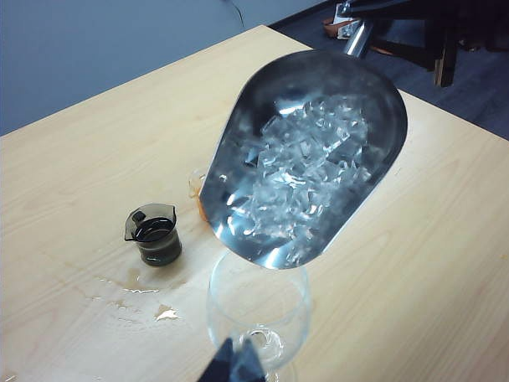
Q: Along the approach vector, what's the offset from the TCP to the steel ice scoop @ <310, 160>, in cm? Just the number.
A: 18.3
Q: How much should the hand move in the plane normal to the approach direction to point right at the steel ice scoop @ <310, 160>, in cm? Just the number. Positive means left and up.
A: (-3.3, -2.4)
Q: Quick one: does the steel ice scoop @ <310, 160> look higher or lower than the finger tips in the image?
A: higher
